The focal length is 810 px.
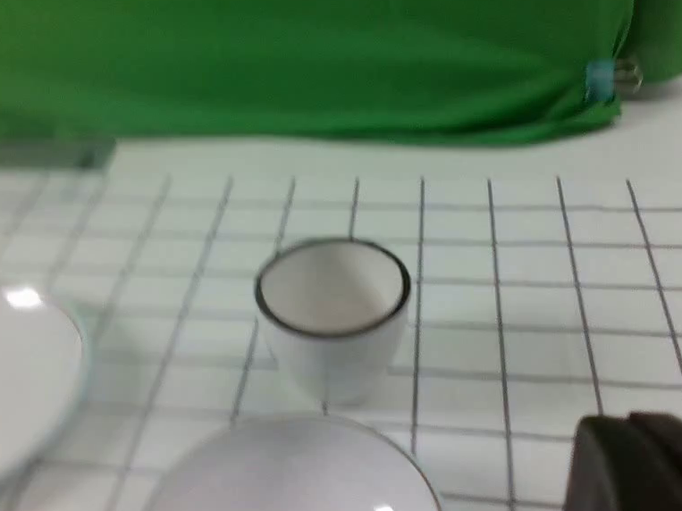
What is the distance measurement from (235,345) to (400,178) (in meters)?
0.20

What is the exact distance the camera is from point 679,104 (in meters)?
0.66

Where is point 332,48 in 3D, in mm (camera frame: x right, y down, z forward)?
(-7, -155, 610)

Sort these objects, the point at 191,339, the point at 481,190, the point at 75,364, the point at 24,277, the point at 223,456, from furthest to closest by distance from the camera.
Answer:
1. the point at 481,190
2. the point at 24,277
3. the point at 191,339
4. the point at 75,364
5. the point at 223,456

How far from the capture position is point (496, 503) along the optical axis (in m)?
0.39

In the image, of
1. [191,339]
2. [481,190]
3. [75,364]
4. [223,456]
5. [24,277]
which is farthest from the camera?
[481,190]

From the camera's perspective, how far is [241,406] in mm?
433

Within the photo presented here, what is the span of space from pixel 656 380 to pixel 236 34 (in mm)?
379

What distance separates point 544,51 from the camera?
60.7 cm

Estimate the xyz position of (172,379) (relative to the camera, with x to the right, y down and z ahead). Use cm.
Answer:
(-9.3, 6.9, 44.8)

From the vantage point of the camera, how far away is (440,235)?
0.54 meters

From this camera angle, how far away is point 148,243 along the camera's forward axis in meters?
0.54

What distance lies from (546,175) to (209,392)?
29.6 cm

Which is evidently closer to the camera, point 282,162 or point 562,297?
point 562,297

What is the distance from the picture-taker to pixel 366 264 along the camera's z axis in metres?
0.42

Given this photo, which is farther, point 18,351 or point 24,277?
point 24,277

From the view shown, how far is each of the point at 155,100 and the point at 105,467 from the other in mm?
333

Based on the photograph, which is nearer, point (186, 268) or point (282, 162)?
point (186, 268)

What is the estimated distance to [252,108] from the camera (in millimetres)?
643

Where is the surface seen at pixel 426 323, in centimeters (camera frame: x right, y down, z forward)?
(5.1, 4.0, 47.9)

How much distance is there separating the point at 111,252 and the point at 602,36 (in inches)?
15.12

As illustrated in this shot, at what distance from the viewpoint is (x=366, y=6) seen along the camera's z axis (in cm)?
59.1

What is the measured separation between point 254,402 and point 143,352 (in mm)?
77
